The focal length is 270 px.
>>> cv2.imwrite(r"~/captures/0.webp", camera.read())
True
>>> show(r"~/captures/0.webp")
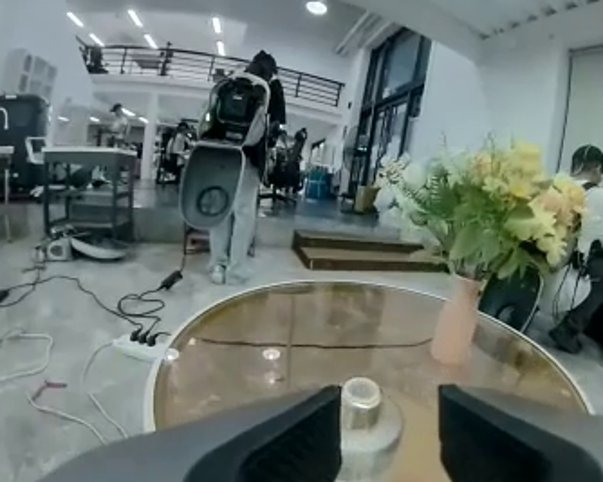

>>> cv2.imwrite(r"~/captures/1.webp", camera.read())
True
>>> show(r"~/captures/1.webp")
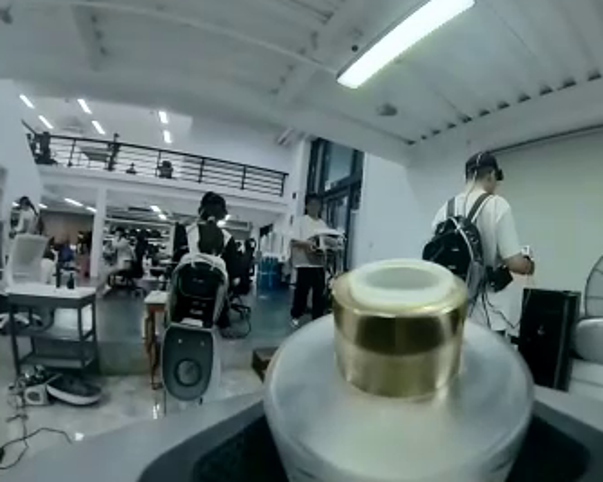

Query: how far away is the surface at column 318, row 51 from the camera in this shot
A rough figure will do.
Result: Approx. 2.0 m.
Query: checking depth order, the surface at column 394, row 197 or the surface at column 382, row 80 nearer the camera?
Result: The surface at column 382, row 80.
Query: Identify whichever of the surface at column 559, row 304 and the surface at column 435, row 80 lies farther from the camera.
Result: The surface at column 435, row 80.
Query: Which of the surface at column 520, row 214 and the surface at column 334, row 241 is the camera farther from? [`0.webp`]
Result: The surface at column 334, row 241.
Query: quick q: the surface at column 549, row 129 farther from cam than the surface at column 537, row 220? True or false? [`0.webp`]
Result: True.
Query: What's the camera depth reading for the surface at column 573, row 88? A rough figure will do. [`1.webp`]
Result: Approx. 1.4 m.
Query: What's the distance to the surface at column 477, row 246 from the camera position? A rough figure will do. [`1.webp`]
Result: Approx. 1.0 m.
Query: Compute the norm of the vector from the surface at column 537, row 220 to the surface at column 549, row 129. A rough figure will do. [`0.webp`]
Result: Approx. 2.7 m.
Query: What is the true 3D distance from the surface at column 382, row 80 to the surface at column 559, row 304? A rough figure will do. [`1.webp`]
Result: Approx. 2.4 m.
